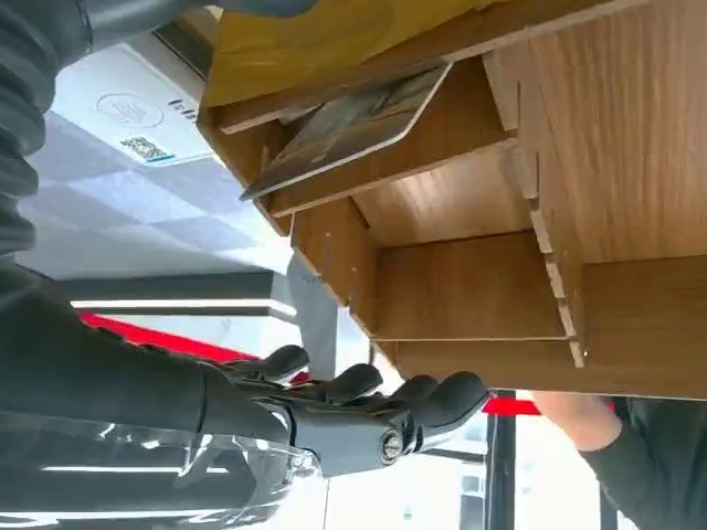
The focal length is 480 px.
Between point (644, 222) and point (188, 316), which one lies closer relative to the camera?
point (644, 222)

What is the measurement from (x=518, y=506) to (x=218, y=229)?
2555mm

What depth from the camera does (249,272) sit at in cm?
363.0

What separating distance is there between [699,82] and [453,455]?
3580mm

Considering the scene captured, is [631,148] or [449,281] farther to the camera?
[449,281]

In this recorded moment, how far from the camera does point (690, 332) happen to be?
0.653 feet

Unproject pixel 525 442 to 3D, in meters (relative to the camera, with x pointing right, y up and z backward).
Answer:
(1.136, -1.173, -3.128)

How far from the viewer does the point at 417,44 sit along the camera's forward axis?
12.7 centimetres

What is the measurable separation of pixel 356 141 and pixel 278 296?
3468 millimetres

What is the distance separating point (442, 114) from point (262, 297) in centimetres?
343.5

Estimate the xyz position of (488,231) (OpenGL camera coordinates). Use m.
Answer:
(0.066, 0.016, -0.232)

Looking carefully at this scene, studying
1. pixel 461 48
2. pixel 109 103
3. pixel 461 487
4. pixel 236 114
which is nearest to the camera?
pixel 461 48

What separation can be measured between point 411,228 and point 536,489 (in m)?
3.313

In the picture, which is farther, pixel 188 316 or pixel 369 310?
pixel 188 316

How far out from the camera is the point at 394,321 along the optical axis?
9.61 inches

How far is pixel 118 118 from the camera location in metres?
0.238

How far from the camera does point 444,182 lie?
0.215m

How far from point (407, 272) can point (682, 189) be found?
125 millimetres

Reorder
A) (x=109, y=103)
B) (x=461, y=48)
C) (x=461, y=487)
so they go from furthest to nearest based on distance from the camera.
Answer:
(x=461, y=487)
(x=109, y=103)
(x=461, y=48)

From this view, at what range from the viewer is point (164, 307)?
156.47 inches

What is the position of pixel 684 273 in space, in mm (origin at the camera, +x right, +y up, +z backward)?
(147, -4, -209)

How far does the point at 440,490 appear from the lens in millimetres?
3357

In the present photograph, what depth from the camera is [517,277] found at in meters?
0.218
